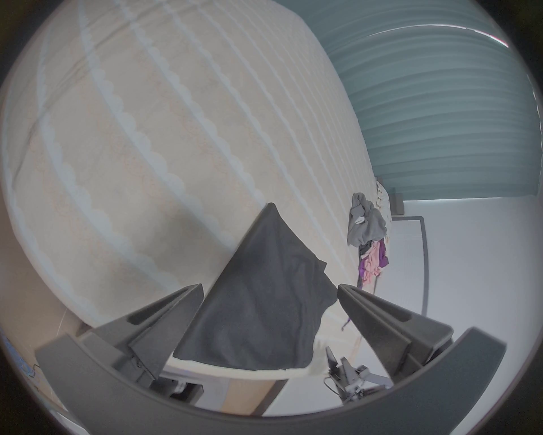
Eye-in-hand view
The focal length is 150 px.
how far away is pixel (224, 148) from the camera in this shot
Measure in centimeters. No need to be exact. 17
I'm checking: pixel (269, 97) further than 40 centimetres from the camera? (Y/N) N
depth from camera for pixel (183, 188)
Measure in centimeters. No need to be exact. 14
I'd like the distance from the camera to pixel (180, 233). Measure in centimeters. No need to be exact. 14
